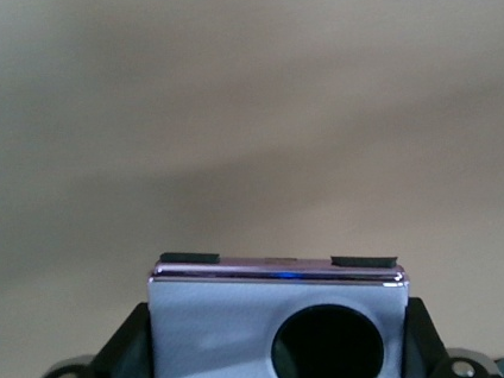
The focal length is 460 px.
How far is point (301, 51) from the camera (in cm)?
25.2
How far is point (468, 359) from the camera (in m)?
0.11
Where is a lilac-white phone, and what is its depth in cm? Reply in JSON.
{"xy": [279, 336], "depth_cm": 12.9}
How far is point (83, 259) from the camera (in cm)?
28.5
